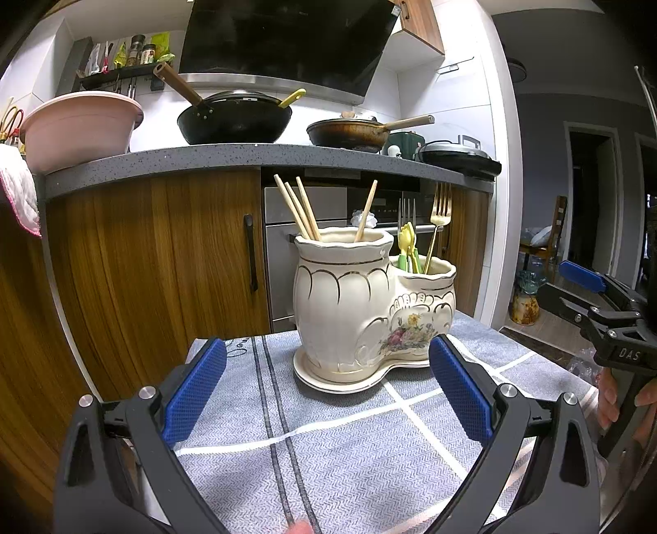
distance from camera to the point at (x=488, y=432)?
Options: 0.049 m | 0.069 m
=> 0.049 m
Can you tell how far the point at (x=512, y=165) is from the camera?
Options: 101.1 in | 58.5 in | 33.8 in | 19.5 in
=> 33.8 in
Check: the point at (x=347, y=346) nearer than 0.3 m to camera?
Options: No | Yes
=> Yes
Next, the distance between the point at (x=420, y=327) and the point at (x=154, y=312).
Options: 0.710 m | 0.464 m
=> 0.464 m
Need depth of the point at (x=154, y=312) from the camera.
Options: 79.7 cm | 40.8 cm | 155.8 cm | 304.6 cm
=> 40.8 cm
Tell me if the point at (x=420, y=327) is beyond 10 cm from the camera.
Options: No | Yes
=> Yes
